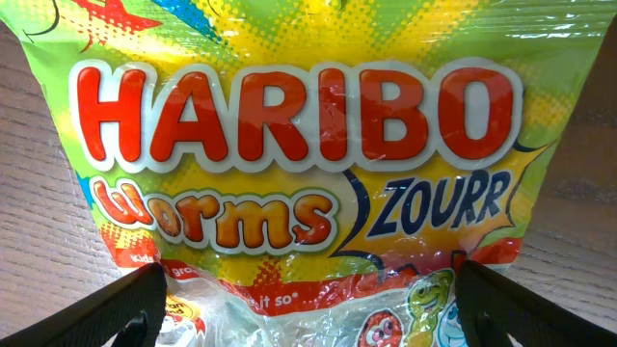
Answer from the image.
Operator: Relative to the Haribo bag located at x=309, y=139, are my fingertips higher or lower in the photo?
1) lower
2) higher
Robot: 1
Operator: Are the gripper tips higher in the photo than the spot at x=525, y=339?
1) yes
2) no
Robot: 1
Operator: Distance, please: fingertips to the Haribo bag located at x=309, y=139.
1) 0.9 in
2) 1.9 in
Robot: 2
